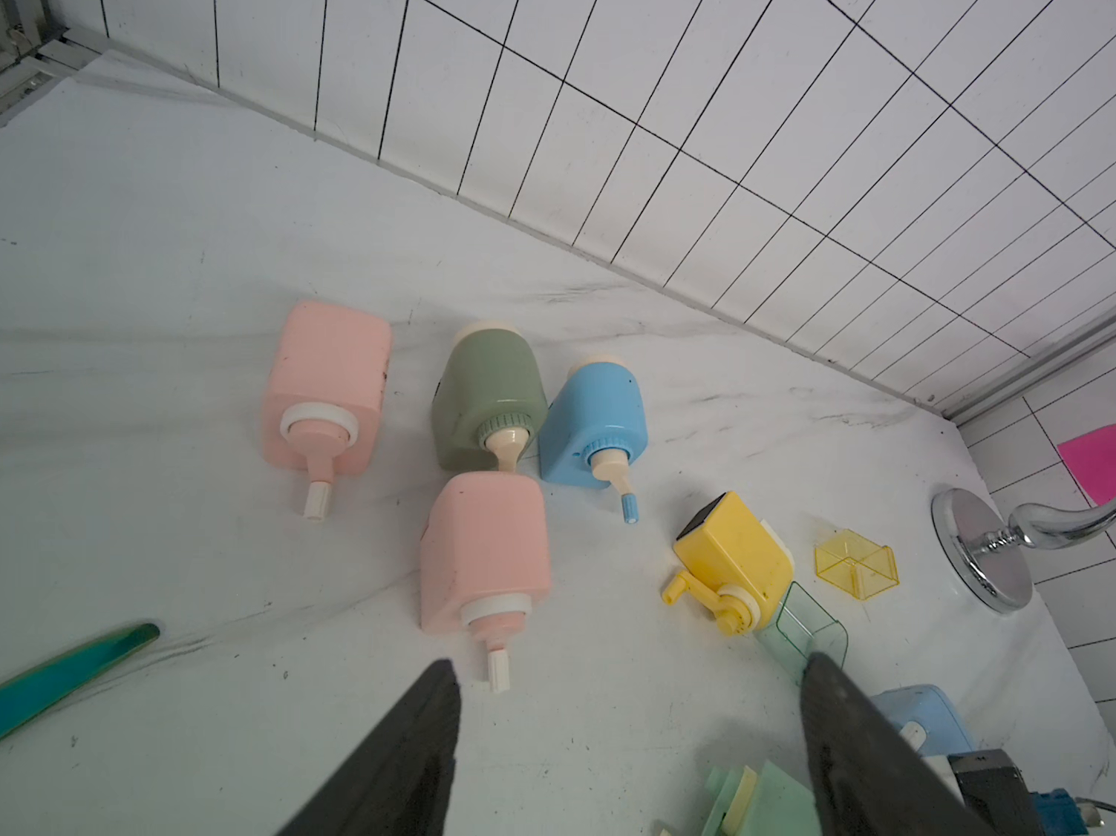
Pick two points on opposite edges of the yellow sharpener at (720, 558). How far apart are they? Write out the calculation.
Real span: about 8.7 cm
Edges: (679, 536), (785, 593)
Apparent span = sqrt((785 - 679)^2 + (593 - 536)^2) = 120 px
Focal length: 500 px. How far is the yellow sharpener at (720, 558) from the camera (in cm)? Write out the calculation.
Depth = focal length * real span / apparent span = 500 * 8.7 / 120 = 36.2 cm
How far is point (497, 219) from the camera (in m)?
0.529
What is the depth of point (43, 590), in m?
0.218
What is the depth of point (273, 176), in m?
0.397
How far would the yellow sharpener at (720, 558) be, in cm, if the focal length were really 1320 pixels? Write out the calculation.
Depth = focal length * real span / apparent span = 1320 * 8.7 / 120 = 95.7 cm
